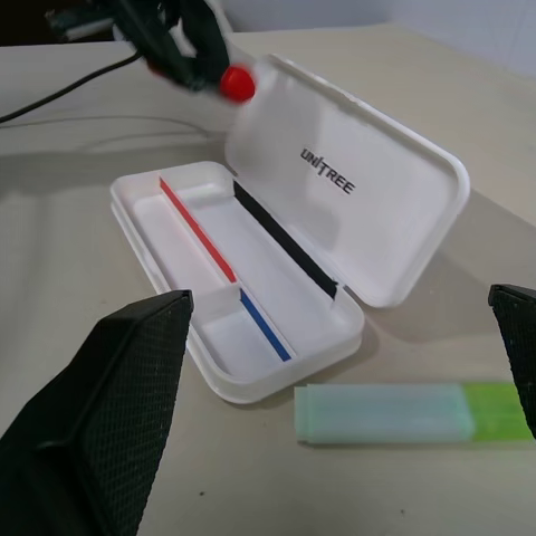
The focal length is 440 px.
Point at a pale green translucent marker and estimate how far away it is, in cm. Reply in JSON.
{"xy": [439, 412], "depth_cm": 18.8}
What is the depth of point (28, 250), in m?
0.264
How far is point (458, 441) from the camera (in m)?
0.195
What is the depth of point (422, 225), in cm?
21.2
